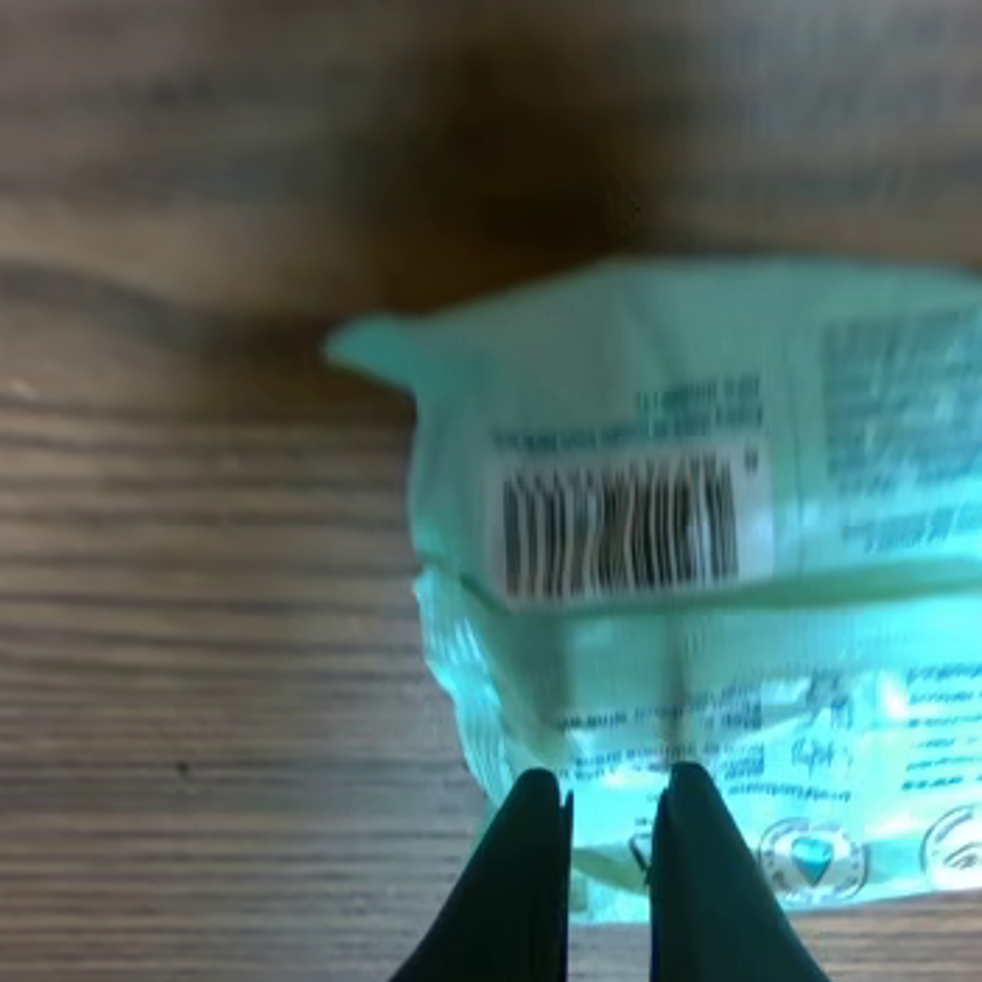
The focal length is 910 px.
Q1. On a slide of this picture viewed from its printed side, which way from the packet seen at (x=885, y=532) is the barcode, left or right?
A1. left

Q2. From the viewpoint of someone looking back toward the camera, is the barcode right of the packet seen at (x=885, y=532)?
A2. yes

